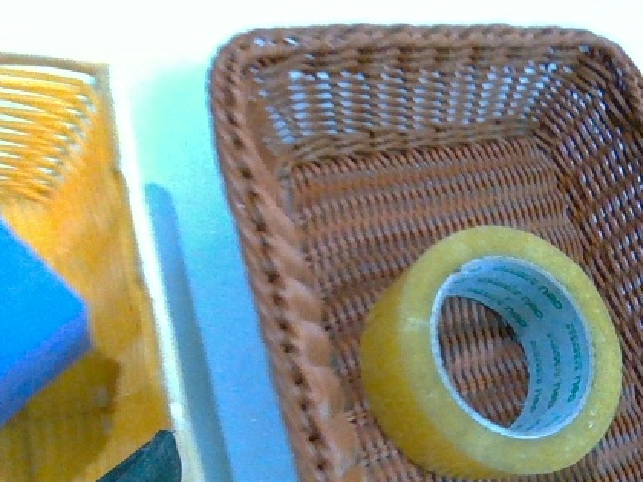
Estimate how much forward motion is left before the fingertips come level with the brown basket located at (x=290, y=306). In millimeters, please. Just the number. 131
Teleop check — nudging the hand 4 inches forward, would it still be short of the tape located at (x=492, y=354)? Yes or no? yes
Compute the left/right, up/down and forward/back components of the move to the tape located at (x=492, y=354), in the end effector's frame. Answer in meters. 0.060 to the right, 0.104 down and 0.197 forward
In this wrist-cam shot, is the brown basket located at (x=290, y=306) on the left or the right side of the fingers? left
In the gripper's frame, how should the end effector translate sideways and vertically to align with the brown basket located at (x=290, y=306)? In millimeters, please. 37 to the left and 41 down
